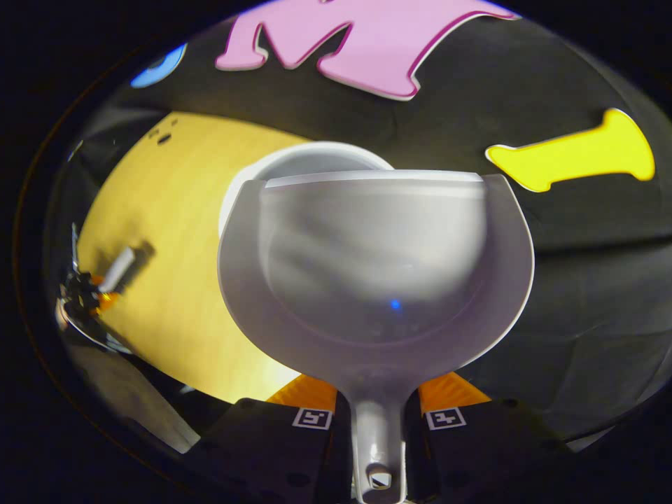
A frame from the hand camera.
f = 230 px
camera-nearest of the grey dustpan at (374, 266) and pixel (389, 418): Pixel (389, 418).
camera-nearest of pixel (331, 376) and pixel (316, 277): Pixel (331, 376).
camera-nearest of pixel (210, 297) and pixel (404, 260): Pixel (404, 260).
